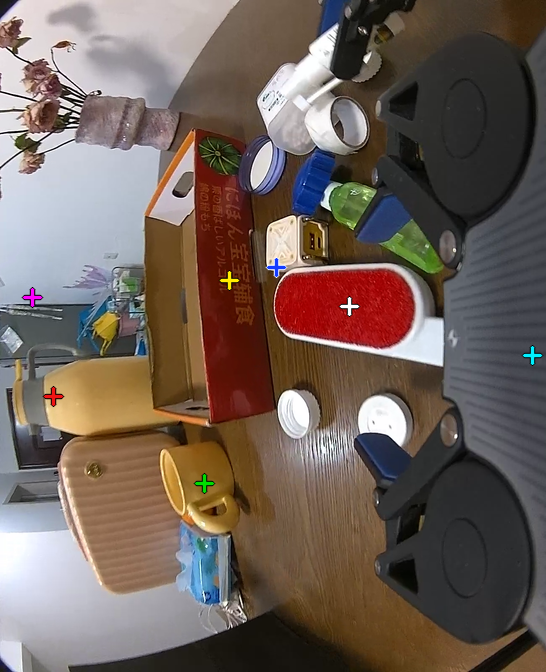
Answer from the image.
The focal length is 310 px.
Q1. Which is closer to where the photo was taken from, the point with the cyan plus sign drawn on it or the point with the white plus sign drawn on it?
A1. The point with the cyan plus sign drawn on it.

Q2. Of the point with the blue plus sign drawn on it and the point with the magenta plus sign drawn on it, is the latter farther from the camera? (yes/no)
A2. Yes.

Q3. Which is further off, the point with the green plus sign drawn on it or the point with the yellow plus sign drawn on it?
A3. The point with the green plus sign drawn on it.

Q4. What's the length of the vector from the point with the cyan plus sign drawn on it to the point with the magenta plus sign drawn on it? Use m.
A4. 3.053 m.

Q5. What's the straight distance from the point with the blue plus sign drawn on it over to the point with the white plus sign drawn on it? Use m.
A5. 0.079 m.

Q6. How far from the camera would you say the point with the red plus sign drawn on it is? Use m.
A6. 0.419 m.

